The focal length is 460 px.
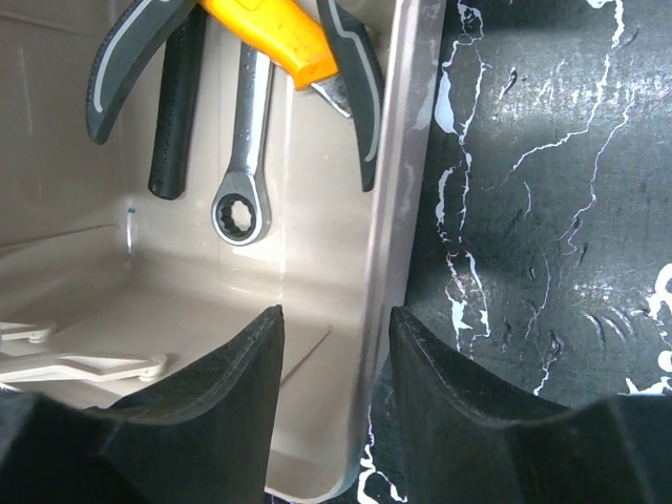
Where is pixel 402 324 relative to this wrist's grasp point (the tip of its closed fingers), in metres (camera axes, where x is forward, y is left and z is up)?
(-0.028, -0.024, 0.000)

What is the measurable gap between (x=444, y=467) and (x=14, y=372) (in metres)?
0.178

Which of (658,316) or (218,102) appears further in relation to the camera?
(218,102)

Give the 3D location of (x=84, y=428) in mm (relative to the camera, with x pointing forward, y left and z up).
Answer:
(39, 22, -15)

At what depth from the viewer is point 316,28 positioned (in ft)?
0.645

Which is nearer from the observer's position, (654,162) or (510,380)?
(654,162)

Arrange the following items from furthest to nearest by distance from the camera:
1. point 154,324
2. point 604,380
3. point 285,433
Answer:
1. point 154,324
2. point 604,380
3. point 285,433

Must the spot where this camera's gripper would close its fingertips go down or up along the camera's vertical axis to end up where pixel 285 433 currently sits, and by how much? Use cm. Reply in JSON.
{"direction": "down", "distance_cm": 4.7}

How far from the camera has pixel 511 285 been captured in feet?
0.703

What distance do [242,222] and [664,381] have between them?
0.219m

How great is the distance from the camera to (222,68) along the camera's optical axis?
0.241 metres

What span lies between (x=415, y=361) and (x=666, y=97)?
0.530 feet

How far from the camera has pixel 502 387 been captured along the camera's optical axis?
0.081 metres

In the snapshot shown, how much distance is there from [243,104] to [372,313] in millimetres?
146

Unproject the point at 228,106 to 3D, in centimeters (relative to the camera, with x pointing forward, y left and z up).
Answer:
(24.4, 5.7, 7.8)

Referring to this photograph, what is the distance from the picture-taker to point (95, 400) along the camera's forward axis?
18.6cm

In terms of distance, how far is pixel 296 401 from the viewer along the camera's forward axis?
0.592ft

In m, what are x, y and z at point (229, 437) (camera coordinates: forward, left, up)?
(0.074, 0.017, -0.030)

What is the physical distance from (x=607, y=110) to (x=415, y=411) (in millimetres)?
161

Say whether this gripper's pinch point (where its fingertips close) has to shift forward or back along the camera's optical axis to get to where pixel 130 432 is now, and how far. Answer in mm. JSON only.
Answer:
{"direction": "back", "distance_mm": 106}

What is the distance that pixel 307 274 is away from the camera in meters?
0.251

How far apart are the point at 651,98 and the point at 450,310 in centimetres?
12.3

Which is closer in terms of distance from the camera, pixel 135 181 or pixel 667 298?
pixel 667 298

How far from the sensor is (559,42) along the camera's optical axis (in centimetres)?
18.5

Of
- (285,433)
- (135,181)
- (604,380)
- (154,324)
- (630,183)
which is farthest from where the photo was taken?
(135,181)

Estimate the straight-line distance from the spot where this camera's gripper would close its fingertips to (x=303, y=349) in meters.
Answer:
0.076

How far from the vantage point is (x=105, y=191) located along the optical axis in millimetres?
266
